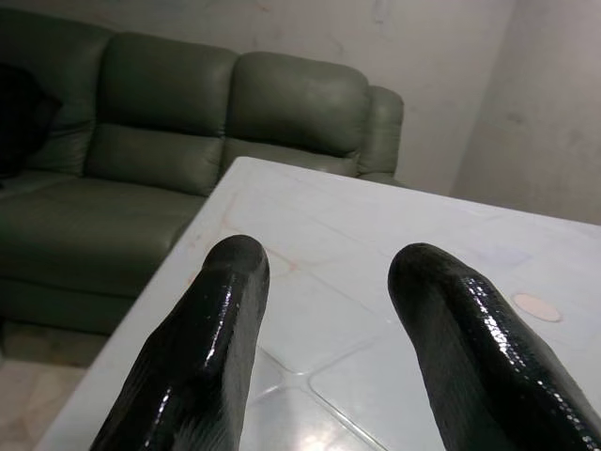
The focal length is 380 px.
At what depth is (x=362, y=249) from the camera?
48.9cm

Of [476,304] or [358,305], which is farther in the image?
[358,305]

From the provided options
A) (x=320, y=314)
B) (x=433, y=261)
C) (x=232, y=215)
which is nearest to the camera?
(x=433, y=261)

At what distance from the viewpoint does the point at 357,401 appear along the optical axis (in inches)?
10.39

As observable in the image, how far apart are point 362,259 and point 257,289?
0.385 metres

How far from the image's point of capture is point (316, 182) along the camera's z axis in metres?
0.804

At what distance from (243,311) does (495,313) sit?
0.045 metres

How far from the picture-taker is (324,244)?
1.570 ft

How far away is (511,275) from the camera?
0.504 metres

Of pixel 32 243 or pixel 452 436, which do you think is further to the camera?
pixel 32 243

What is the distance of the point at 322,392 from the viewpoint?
266 mm

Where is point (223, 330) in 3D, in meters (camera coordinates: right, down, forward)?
(-0.013, 0.017, 0.063)

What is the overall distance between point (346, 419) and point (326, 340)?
7.5 centimetres

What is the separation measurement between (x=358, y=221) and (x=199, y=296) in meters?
0.527

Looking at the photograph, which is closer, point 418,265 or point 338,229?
point 418,265

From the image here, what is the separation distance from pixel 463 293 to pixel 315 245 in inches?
15.81

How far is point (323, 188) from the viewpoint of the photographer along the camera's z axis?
0.773 meters

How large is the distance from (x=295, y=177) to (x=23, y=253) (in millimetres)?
694

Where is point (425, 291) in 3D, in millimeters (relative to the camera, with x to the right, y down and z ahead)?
(26, 15, 84)

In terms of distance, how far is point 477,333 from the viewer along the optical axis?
6.5 cm

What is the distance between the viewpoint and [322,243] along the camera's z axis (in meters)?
0.480

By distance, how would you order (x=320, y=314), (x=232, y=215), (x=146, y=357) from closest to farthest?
1. (x=146, y=357)
2. (x=320, y=314)
3. (x=232, y=215)

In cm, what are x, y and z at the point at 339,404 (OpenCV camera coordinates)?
(2.3, 12.2, 25.9)
